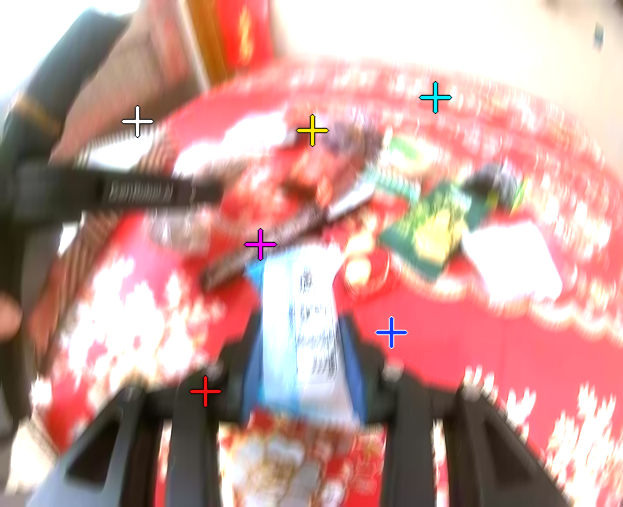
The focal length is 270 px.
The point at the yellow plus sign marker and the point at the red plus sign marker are 21.6 cm apart.
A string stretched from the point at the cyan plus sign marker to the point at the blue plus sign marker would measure 39.5 cm.
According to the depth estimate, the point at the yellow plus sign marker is 22.0 cm from the camera.
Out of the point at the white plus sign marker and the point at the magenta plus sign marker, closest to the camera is the point at the magenta plus sign marker.
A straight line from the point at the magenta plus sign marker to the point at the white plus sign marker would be 61.8 cm long.
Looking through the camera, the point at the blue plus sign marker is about 14.3 cm away.
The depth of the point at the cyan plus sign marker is 35.1 cm.
